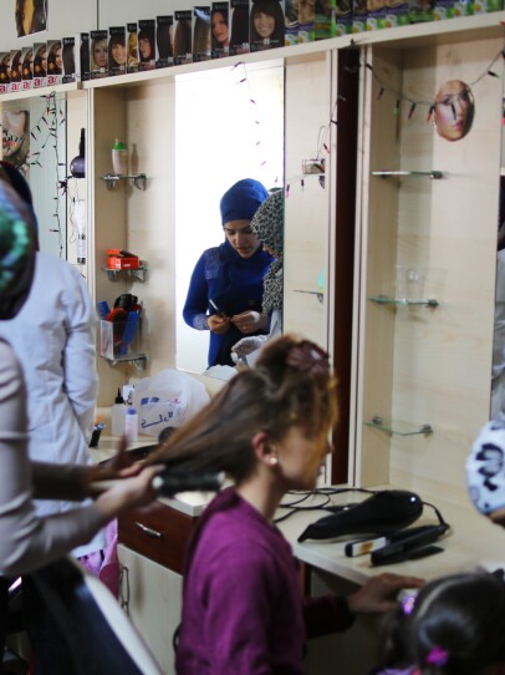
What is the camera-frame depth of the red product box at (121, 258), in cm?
380.7
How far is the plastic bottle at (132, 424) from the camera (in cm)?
334.4
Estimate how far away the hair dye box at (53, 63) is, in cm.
394.5
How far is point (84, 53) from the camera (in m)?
3.783
